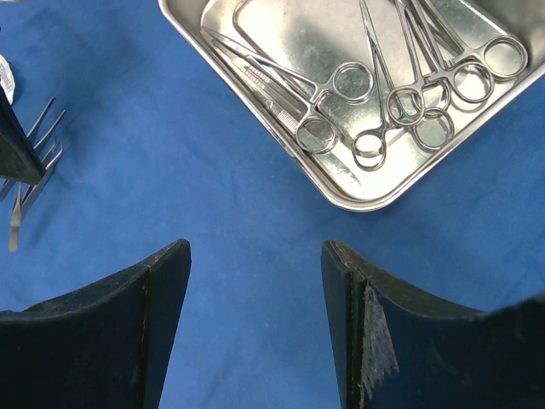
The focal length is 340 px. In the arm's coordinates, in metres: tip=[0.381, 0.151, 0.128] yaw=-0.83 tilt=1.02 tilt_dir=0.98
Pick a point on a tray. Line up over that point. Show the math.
Tray: at (309, 37)
Where the gripper would land: (309, 243)
Offset right in the image: about 0.003 m
Offset up in the image: about 0.156 m
Image right, in the arm's axes = (cos(yaw), sin(yaw)) = (cos(-0.83), sin(-0.83)) = (0.675, -0.738)
Image up, in the arm's axes = (-sin(yaw), cos(yaw)) = (0.738, 0.675)
Move = offset right * image right + offset up * image up = 0.003 * (0.675, -0.738) + 0.156 * (0.738, 0.675) = (0.117, 0.103) m
Goal = tip + move = (0.381, 0.151) + (0.117, 0.103) = (0.498, 0.254) m
Distance to move = sqrt(0.117^2 + 0.103^2) = 0.156 m
Lined up before moving (within 0.02 m)? 0.156 >= 0.02, so no
